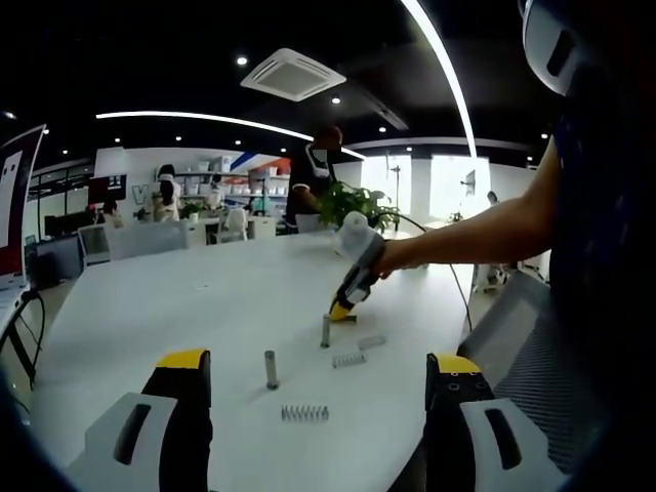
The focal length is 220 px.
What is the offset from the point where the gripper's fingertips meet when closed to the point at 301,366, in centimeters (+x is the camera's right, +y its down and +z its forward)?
(-3.4, 10.4, 16.8)

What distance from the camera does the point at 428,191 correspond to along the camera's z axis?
4.72 m

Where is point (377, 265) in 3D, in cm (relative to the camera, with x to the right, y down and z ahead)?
(8.9, 2.0, 34.8)

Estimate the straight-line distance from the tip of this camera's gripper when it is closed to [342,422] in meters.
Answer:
0.15

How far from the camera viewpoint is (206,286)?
550mm

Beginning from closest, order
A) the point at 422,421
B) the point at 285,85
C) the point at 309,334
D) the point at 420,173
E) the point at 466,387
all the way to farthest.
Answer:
1. the point at 466,387
2. the point at 422,421
3. the point at 309,334
4. the point at 285,85
5. the point at 420,173

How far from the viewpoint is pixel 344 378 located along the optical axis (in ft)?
0.85

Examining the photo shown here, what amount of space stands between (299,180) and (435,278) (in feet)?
3.87

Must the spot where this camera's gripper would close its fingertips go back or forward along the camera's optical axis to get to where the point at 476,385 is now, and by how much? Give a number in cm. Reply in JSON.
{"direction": "back", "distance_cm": 5.4}

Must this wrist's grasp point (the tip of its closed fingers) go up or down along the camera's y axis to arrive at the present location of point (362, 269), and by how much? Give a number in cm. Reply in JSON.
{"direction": "up", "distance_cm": 3.3}

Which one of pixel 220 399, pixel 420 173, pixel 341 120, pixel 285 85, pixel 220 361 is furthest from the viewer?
pixel 420 173

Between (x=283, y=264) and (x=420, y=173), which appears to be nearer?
(x=283, y=264)

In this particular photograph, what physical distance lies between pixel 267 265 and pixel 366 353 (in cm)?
55.1

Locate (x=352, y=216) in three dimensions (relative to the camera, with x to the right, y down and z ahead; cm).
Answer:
(4.5, -5.8, 33.3)

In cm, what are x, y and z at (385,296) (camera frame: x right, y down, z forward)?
(16.2, 11.1, 53.7)

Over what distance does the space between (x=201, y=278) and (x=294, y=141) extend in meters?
6.08

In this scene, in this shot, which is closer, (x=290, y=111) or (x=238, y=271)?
(x=238, y=271)

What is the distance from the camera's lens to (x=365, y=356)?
1.013ft

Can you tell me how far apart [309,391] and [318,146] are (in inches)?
59.22

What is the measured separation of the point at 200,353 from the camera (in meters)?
0.09

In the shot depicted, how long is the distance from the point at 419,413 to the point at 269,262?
2.420 ft

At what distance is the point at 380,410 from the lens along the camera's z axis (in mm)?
201

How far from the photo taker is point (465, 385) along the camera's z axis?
0.208 ft

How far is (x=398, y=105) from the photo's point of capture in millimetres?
3267

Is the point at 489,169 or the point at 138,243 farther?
the point at 489,169

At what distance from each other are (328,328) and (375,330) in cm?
10.9

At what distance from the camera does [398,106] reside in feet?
10.85
